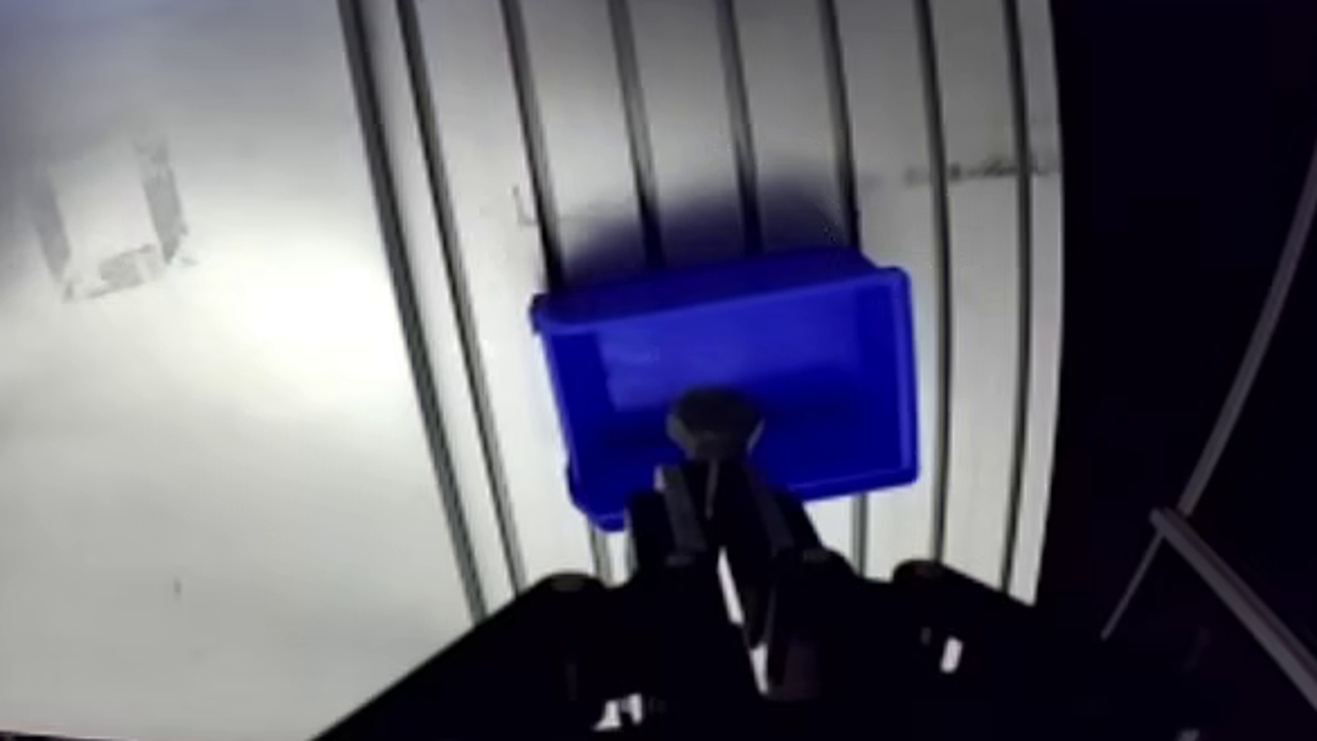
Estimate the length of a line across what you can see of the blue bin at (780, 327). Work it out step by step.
Real size ≈ 16.9 cm
Edge pixels: (560, 412), (913, 357)
Apparent size = √((913 − 560)² + (412 − 357)²) = 357 px
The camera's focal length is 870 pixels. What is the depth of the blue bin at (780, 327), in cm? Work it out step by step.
Depth = focal length × real size ÷ apparent size = 870 × 16.9 ÷ 357 = 41.2 cm
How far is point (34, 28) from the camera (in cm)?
37.5
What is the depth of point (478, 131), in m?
0.402
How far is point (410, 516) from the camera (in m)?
0.472
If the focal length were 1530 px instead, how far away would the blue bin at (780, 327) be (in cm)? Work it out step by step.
Depth = focal length × real size ÷ apparent size = 1530 × 16.9 ÷ 357 = 72.4 cm
